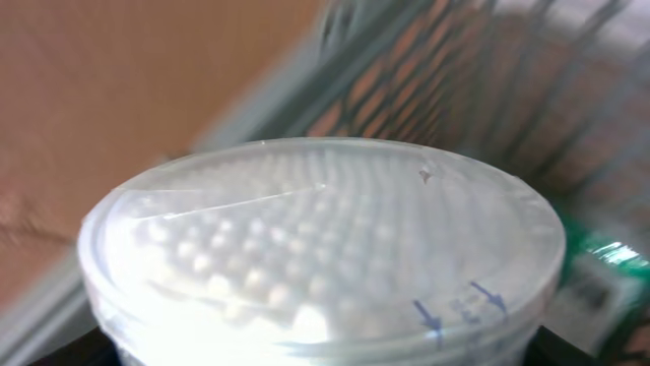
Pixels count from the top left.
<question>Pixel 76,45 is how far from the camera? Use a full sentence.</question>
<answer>From where the picture was taken, pixel 76,45 is about 24.5 cm away.</answer>
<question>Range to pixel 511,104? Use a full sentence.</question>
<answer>Seen from the camera, pixel 511,104 lies at a depth of 29.7 cm.</answer>
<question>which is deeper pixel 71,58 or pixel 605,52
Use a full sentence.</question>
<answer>In terms of distance to the camera, between pixel 71,58 and pixel 605,52 the larger belongs to pixel 71,58.</answer>
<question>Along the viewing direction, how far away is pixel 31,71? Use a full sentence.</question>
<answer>As far as I can tell, pixel 31,71 is 23.7 cm from the camera.</answer>
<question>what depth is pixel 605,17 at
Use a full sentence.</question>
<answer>From where the picture was taken, pixel 605,17 is about 20.1 cm away.</answer>
